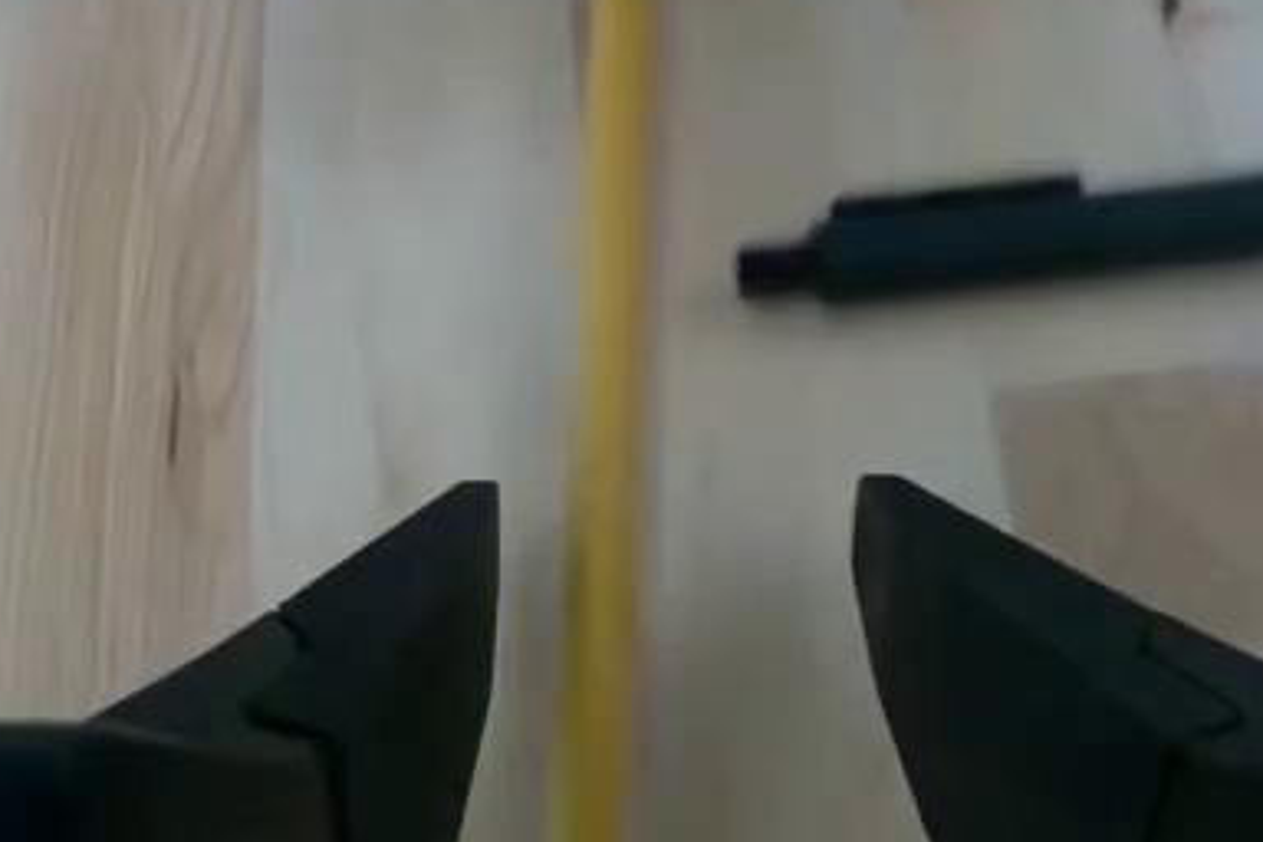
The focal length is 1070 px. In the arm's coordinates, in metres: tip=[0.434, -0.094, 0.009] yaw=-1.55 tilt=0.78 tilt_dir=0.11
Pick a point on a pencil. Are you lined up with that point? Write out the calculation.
Pencil: pixel (613, 238)
Spot straight below the gripper: (687, 557)
Offset right in the image ≈ -0.007 m
Offset up in the image ≈ 0.039 m
Image right, in the arm's axes = (cos(yaw), sin(yaw)) = (cos(-1.55), sin(-1.55)) = (0.021, -1.000)
Image up, in the arm's axes = (-sin(yaw), cos(yaw)) = (1.000, 0.021)
Move = offset right · image right + offset up · image up = -0.007 · (0.021, -1.000) + 0.039 · (1.000, 0.021) = (0.039, 0.008) m
Goal = tip + move = (0.434, -0.094) + (0.039, 0.008) = (0.473, -0.086) m
Length of the move = √(0.039² + 0.008²) = 0.040 m
Lined up (within 0.02 m)? 0.040 ≥ 0.02, so no
